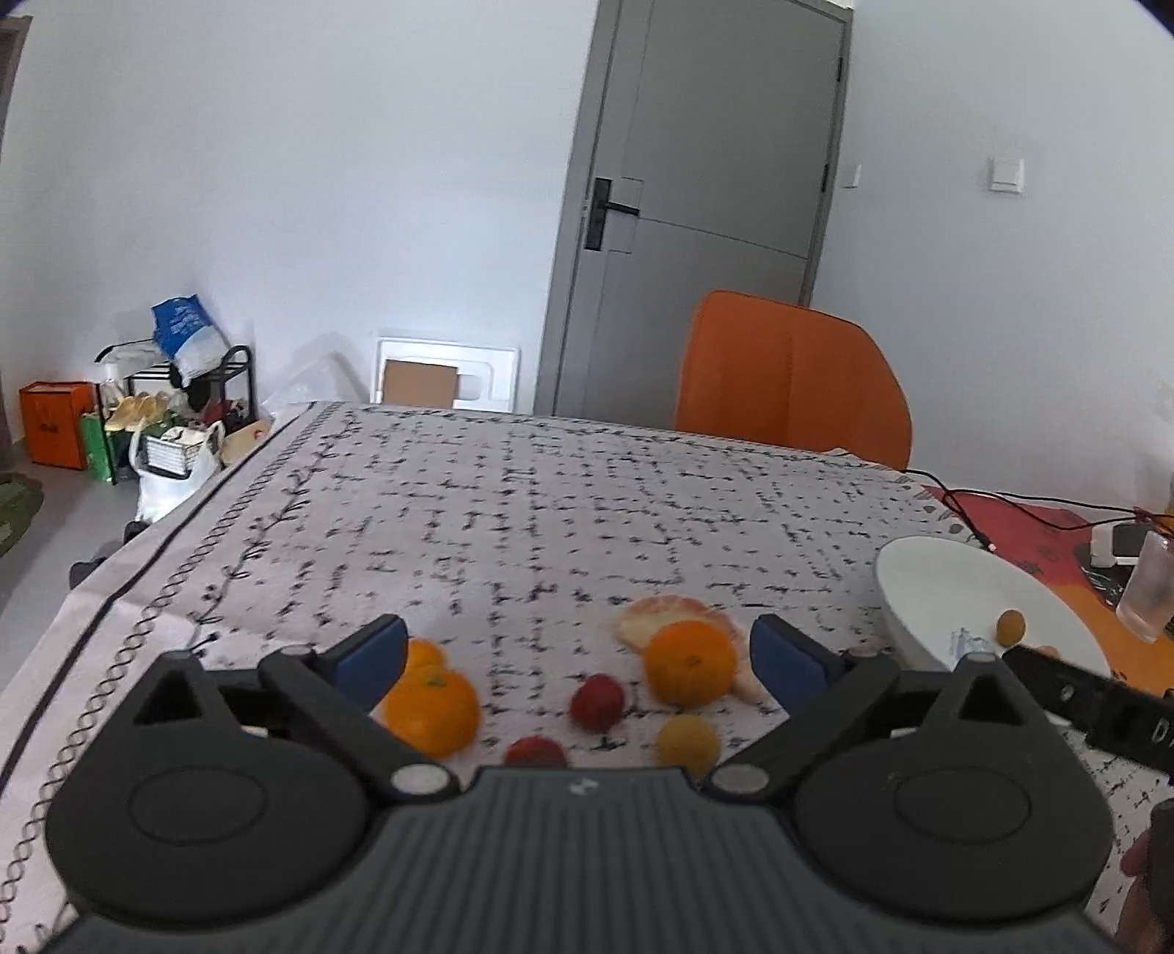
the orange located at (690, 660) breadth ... 4.2 cm
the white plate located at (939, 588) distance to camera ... 34.1 cm
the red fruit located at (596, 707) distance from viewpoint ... 21.7 cm
